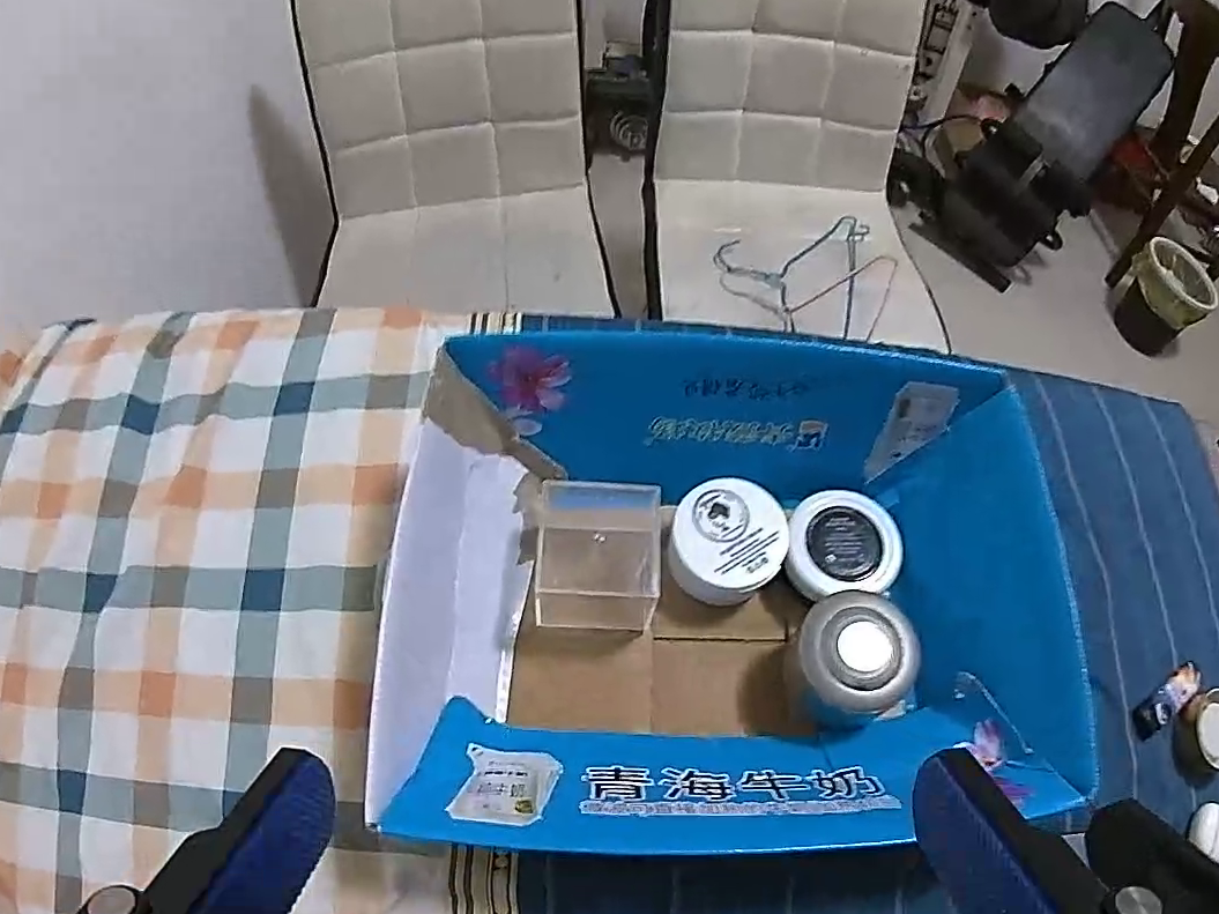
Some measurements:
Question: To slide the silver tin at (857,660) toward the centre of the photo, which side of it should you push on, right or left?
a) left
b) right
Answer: b

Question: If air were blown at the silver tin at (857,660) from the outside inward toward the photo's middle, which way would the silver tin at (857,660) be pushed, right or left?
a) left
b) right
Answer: a

